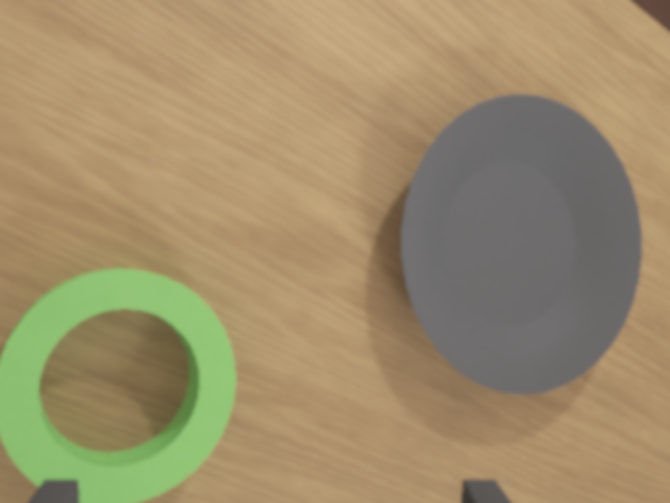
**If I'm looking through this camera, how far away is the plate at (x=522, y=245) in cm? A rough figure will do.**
44

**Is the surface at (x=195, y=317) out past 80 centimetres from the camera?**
No

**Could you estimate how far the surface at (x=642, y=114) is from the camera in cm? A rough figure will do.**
49

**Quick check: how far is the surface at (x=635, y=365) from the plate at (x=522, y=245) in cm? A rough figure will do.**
14

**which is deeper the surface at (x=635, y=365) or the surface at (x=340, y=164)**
surface at (x=635, y=365)

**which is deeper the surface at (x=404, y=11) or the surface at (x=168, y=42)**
surface at (x=404, y=11)

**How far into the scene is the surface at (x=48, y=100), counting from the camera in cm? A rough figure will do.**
32

